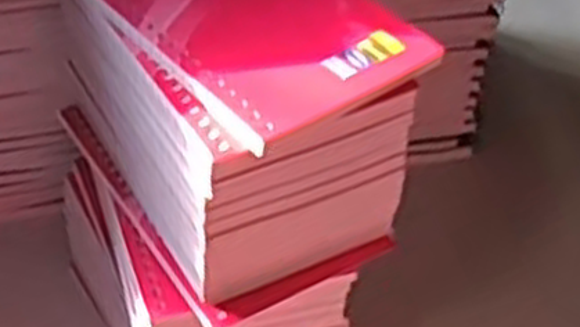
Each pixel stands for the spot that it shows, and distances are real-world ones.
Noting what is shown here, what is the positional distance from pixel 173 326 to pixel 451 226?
0.733ft

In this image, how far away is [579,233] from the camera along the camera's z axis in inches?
21.59

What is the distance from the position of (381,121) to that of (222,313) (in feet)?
0.286

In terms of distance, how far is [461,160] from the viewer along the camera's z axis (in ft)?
1.912

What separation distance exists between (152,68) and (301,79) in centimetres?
5.1

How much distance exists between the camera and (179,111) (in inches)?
13.25

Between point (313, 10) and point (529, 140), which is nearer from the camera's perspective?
point (313, 10)

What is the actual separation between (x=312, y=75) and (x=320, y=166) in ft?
0.102

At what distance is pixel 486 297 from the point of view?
1.729ft

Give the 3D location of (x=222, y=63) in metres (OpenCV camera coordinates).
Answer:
(-0.023, -0.034, 0.344)

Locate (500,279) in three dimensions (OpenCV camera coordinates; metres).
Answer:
(0.106, 0.058, 0.532)

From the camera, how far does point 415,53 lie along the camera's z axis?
14.05 inches

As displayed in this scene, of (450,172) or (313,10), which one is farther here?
(450,172)

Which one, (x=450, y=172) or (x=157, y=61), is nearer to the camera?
(x=157, y=61)

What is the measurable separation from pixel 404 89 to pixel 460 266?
0.205 meters

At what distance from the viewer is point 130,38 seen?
1.174 ft

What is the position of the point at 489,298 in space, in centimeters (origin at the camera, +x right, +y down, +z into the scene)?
(9.9, 6.7, 52.7)

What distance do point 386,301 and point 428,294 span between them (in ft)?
0.070

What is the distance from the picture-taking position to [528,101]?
620 millimetres

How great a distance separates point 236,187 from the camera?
32.9 cm

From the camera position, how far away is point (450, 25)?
52.4 cm
